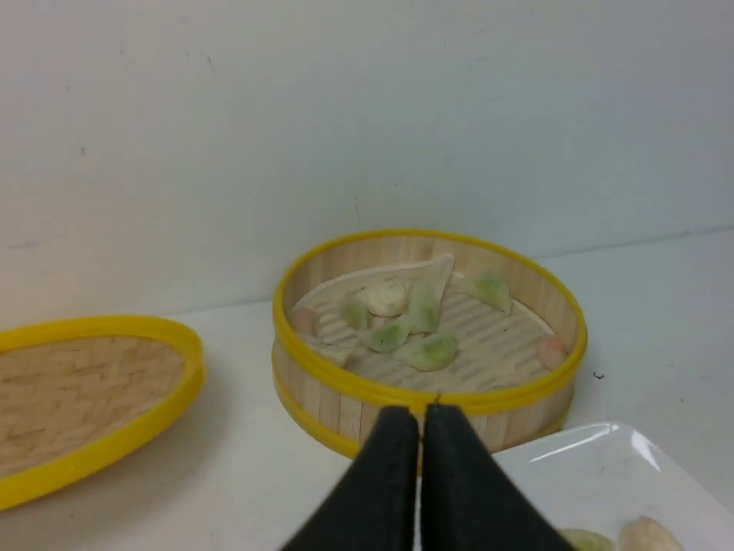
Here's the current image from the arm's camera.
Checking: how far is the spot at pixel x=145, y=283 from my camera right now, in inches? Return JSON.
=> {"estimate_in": 24.1}
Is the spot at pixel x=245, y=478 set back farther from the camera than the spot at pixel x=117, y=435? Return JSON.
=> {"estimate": true}
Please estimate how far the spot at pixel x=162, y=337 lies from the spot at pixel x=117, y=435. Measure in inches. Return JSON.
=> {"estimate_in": 6.1}
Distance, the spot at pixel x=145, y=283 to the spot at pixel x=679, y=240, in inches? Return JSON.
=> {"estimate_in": 25.6}
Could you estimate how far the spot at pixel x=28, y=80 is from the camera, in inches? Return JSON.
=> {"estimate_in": 19.5}
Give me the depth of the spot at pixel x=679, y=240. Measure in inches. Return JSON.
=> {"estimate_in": 34.3}
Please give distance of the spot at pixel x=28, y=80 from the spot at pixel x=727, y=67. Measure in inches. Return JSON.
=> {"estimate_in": 27.6}
